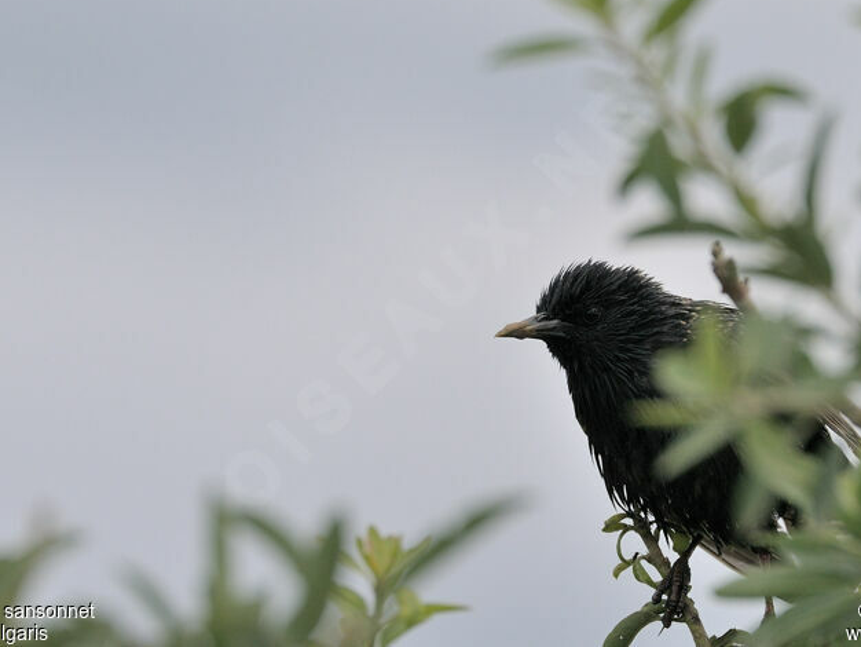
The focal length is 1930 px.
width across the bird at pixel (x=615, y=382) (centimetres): 7.4
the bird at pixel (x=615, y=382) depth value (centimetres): 75.1
